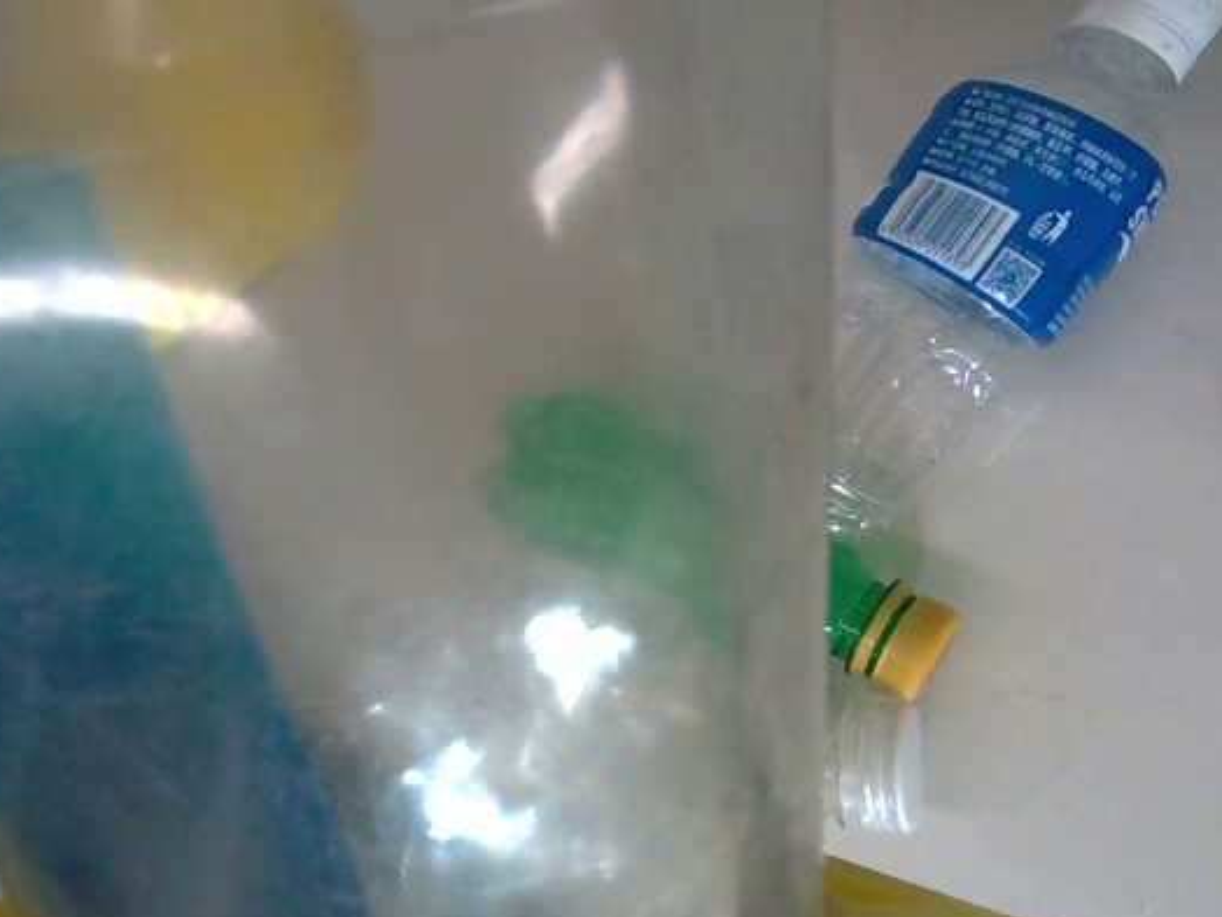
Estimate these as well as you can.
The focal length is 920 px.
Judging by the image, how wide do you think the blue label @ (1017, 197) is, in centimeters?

6.0 centimeters.

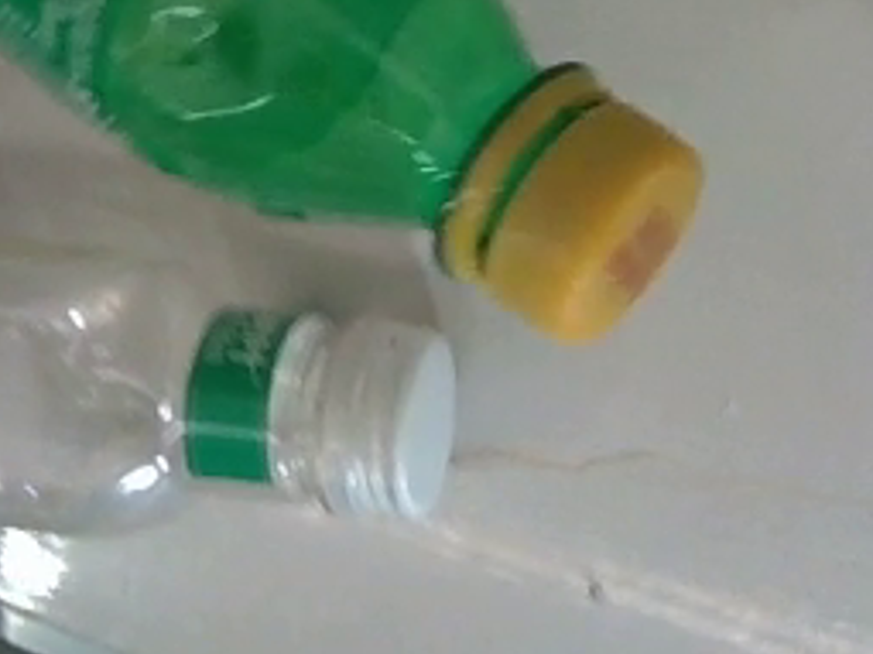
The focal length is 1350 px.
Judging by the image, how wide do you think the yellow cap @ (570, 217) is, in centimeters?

2.9 centimeters.

